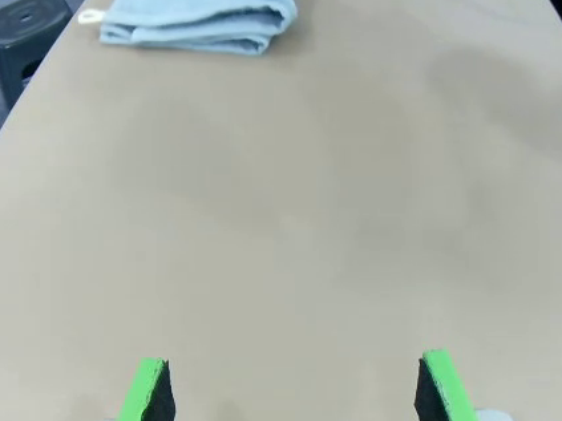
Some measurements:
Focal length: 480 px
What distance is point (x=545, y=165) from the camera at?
Point (x=545, y=165) sits about 38.8cm away.

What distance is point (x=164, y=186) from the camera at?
Point (x=164, y=186) sits about 34.1cm away.

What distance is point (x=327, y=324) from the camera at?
Point (x=327, y=324) sits about 29.1cm away.

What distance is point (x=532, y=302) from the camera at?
Point (x=532, y=302) sits about 30.9cm away.

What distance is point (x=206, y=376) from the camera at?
Point (x=206, y=376) sits about 26.7cm away.

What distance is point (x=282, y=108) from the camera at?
Point (x=282, y=108) sits about 39.4cm away.

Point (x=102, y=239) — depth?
The camera is 31.3cm from point (x=102, y=239).

